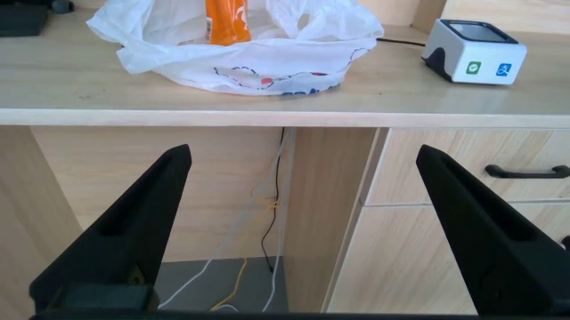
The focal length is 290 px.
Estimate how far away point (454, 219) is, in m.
0.10
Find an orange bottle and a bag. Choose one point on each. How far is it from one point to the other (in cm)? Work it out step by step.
Orange bottle: at (226, 22), depth ≈ 40.1 cm
Bag: at (207, 68), depth ≈ 31.7 cm
Gap in the image plane ≈ 9.3 cm
Depth gap = 40.1 - 31.7 = 8.4 cm
Straight-line distance = √(gap in the image plane² + depth gap²) = √(9.3² + 8.4²) = 12.5 cm
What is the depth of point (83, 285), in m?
0.06
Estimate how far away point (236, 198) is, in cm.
100.8
